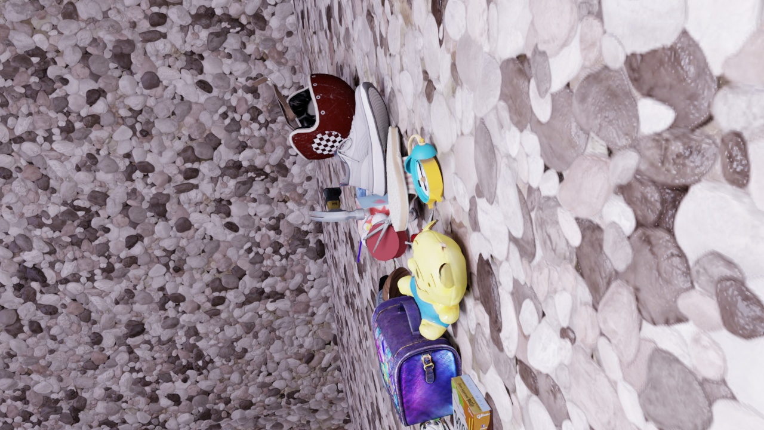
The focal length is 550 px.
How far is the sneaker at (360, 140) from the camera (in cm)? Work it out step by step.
Edge pixels: (366, 82), (360, 188)
Actual size across the line of sight ≈ 23.7 cm
Size in the image = √((366 - 360)² + (188 - 82)²) = 106 px
Distance = focal length × actual size / size in the image = 550 × 23.7 / 106 = 123.0 cm
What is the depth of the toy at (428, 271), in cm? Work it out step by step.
Edge pixels: (453, 239), (420, 334)
Actual size across the line of sight ≈ 16.8 cm
Size in the image = √((453 - 420)² + (334 - 239)²) = 101 px
Distance = focal length × actual size / size in the image = 550 × 16.8 / 101 = 91.5 cm
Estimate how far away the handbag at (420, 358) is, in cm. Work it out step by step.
Edge pixels: (401, 296), (435, 419)
Actual size across the line of sight ≈ 25.2 cm
Size in the image = √((435 - 401)² + (419 - 296)²) = 128 px
Distance = focal length × actual size / size in the image = 550 × 25.2 / 128 = 108.3 cm
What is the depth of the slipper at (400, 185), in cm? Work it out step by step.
Edge pixels: (396, 127), (400, 231)
Actual size across the line of sight ≈ 20.9 cm
Size in the image = √((400 - 396)² + (231 - 127)²) = 104 px
Distance = focal length × actual size / size in the image = 550 × 20.9 / 104 = 110.5 cm
